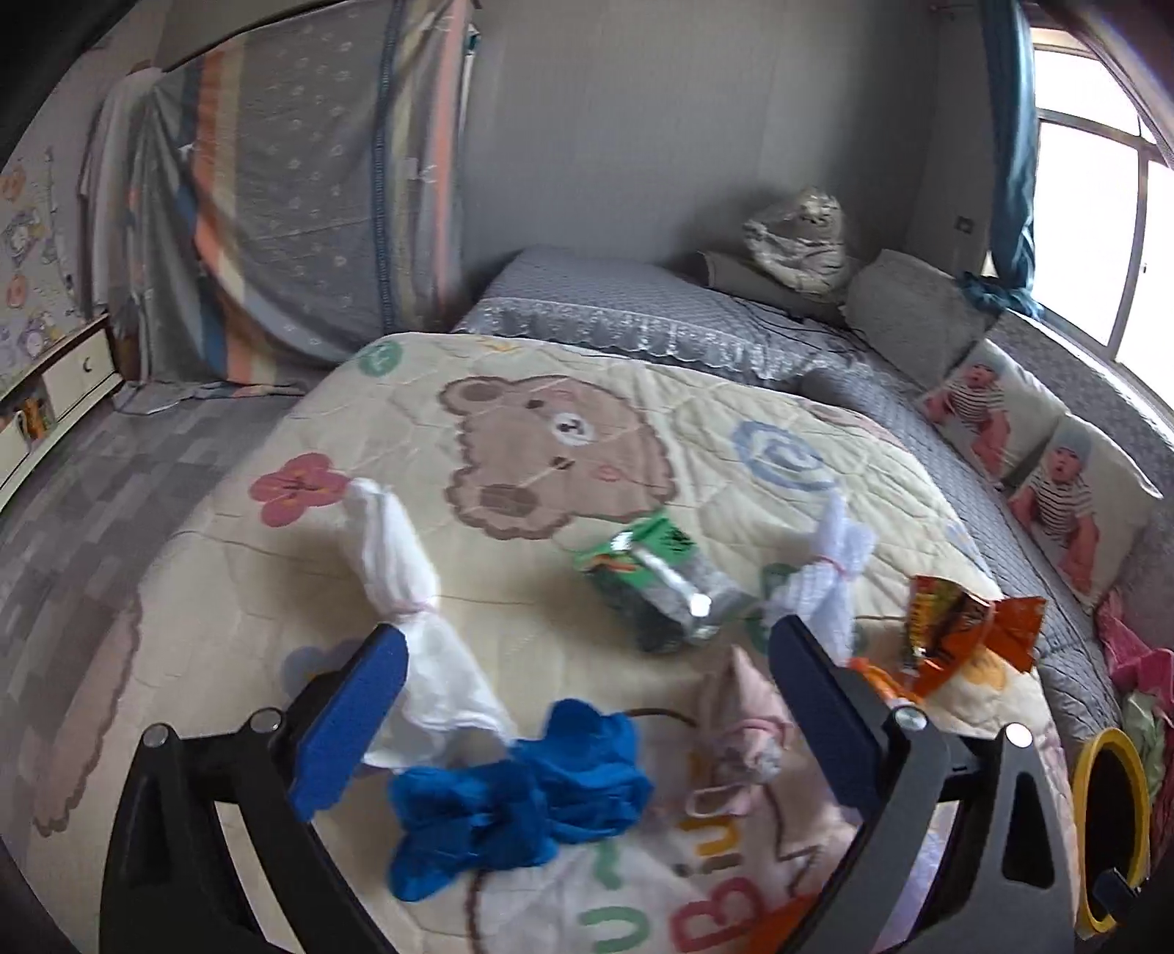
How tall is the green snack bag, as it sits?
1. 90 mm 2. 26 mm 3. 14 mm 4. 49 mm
2
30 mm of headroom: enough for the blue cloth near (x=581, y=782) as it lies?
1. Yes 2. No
2
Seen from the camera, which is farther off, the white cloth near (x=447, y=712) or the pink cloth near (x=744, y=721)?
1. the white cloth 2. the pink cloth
2
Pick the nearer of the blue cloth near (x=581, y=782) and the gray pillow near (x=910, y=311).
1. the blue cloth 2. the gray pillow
1
